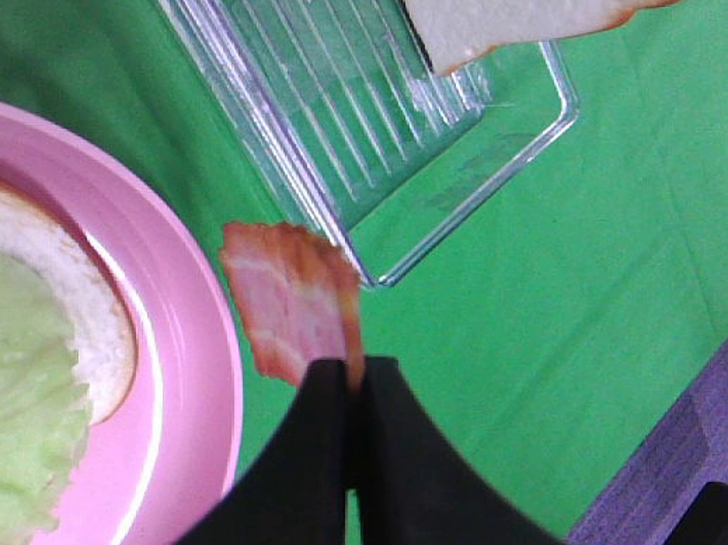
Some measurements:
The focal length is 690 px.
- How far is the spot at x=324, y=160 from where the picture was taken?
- About 28.7 centimeters
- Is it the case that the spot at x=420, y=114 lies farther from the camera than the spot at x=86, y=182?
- Yes
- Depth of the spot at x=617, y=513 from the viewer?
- About 165.2 centimeters
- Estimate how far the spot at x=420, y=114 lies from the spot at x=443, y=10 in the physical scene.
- About 4.7 centimeters
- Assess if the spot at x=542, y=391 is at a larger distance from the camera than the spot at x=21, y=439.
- Yes
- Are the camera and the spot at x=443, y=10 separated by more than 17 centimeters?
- Yes
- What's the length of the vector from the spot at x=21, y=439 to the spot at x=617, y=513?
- About 167.5 centimeters
